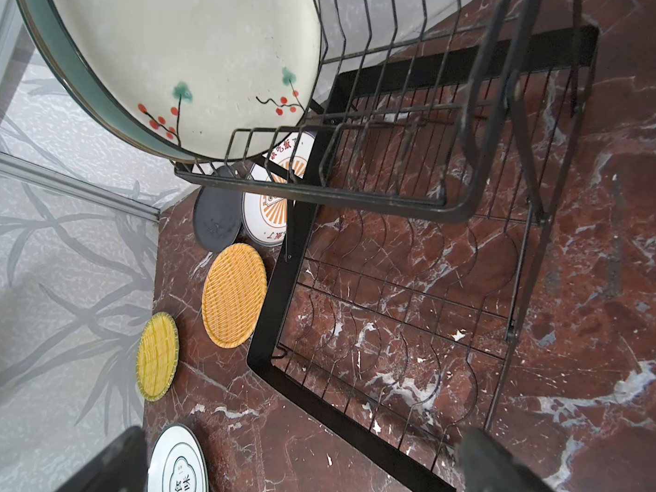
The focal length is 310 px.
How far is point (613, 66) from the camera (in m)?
0.304
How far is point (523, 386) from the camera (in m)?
0.299
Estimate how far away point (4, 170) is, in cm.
68.2
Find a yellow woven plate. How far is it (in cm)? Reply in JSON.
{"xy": [235, 289], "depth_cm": 58.7}
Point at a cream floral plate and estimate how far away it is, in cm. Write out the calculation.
Location: (204, 53)
Opposite edges: (90, 69), (317, 69)
Size in the image = 317 − 90 = 227 px
Actual size ≈ 18.0 cm
Distance = focal length × actual size ÷ size in the image = 310 × 18.0 ÷ 227 = 24.6 cm
